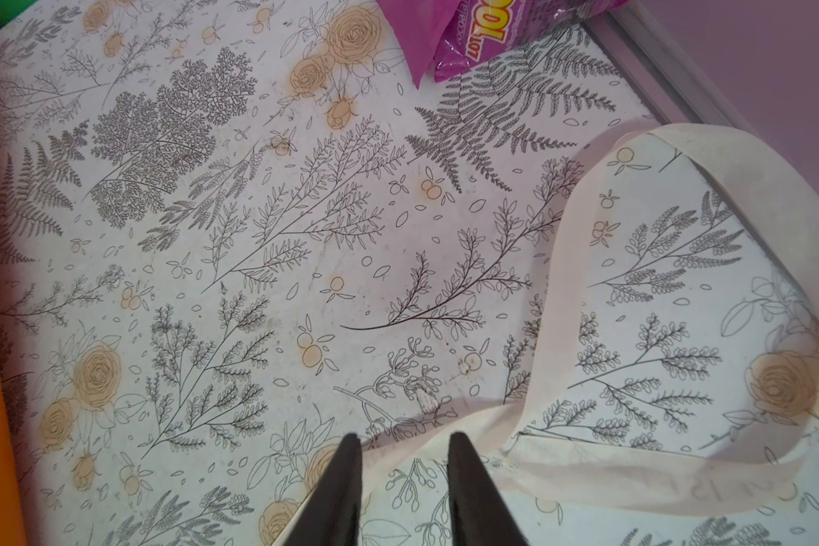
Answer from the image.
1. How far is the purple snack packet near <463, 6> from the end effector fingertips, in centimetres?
18.8 centimetres.
